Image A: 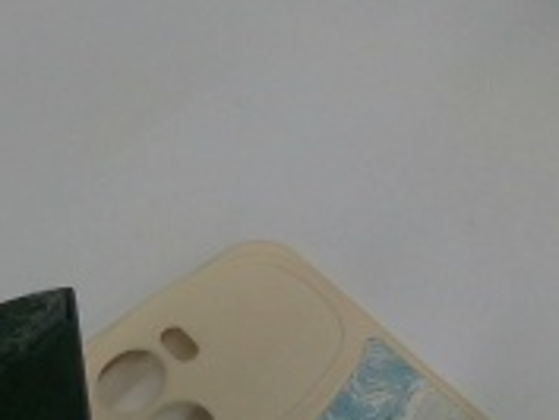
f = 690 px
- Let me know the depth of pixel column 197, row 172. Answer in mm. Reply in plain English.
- The depth is 253 millimeters.
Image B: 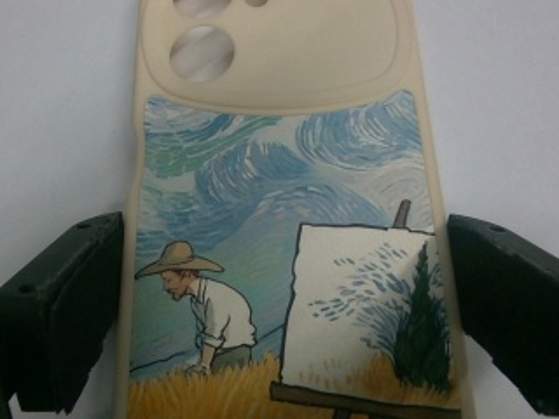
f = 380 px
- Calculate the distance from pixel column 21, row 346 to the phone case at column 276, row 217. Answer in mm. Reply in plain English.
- Roughly 57 millimeters.
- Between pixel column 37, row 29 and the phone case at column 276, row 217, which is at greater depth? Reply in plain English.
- The more distant is pixel column 37, row 29.
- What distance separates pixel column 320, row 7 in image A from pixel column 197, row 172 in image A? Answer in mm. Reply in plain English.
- Best guess: 115 millimeters.
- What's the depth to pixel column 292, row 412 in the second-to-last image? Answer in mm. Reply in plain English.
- It's about 180 millimeters away.
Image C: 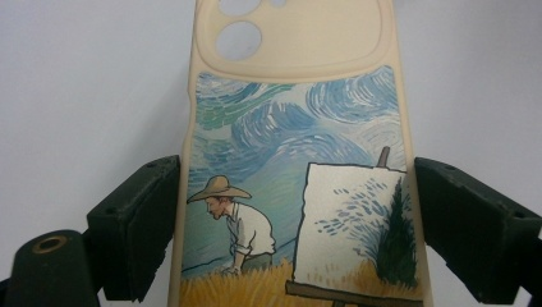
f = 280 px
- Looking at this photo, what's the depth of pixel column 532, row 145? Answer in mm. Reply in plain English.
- Somewhere near 218 millimeters.
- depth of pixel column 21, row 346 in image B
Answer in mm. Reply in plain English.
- I'd say 57 millimeters.
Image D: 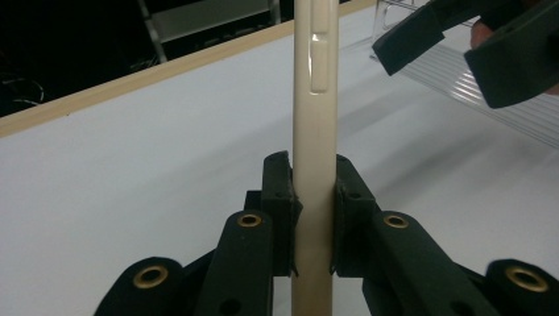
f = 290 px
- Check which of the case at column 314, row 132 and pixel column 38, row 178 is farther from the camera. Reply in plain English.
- That's pixel column 38, row 178.
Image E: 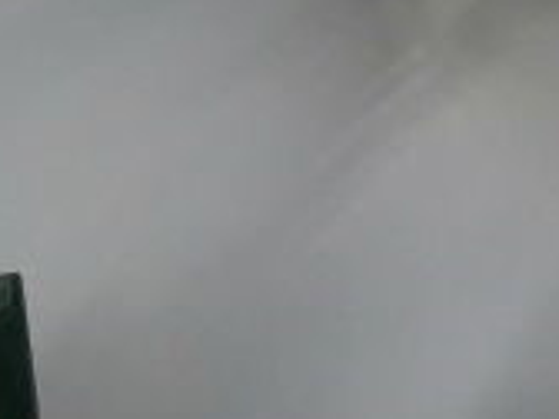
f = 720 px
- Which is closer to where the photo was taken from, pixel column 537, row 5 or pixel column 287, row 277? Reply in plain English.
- That would be pixel column 287, row 277.
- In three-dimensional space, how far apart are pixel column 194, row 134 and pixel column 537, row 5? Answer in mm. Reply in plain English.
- Somewhere around 117 millimeters.
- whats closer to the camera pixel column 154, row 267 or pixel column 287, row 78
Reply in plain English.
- Pixel column 154, row 267 is the nearer one.
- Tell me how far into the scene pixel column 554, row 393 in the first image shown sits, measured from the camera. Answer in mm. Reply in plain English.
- Maybe 192 millimeters.
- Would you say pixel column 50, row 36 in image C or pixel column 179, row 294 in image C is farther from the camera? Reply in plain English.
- Pixel column 50, row 36 in image C lies farther out.
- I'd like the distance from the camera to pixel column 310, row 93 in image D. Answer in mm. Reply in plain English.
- I'd say 81 millimeters.
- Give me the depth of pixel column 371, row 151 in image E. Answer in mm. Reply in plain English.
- I'd estimate 187 millimeters.
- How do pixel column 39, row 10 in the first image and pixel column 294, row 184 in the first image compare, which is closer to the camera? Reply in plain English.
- Pixel column 294, row 184 in the first image is closer.
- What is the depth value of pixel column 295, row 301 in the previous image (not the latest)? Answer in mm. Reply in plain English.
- 87 millimeters.
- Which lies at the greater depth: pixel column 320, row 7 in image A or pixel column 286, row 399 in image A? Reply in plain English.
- Pixel column 320, row 7 in image A is farther.
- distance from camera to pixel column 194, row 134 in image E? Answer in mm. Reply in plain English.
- Roughly 189 millimeters.
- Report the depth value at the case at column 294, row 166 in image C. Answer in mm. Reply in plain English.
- Estimated at 81 millimeters.
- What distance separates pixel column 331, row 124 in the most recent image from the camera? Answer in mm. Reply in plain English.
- I'd say 192 millimeters.
